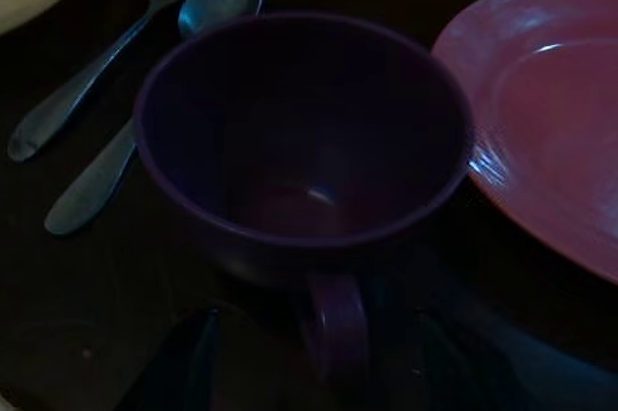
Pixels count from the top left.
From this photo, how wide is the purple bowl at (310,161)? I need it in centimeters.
The physical width of the purple bowl at (310,161) comes out to 9.4 cm.
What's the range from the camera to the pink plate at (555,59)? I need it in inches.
Measured from the camera, the pink plate at (555,59) is 9.9 in away.
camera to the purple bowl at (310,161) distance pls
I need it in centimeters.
From the viewpoint of this photo, the purple bowl at (310,161) is 20.3 cm away.
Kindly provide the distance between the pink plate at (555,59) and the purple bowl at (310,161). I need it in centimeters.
Measured in 3D, the distance from the pink plate at (555,59) to the purple bowl at (310,161) is 14.8 cm.
